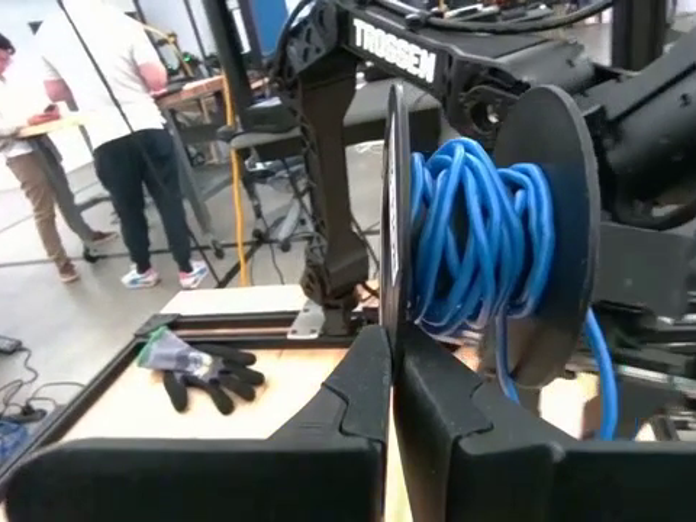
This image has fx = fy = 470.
Tell me which of pixel <483, 284> and pixel <155, 399> is more distant from the lens.

pixel <155, 399>

Tell me which of pixel <512, 271> and pixel <102, 344> is more distant from the lens.

pixel <102, 344>

Tell me which of pixel <458, 158> and pixel <659, 54> is more distant from the lens.

pixel <659, 54>

what's the real distance pixel <458, 158> to pixel <659, 54>
No need to be exact.

roughly 43 centimetres

What's the distance from my viewpoint to pixel <145, 247>? No need to be exact.

roughly 262 centimetres

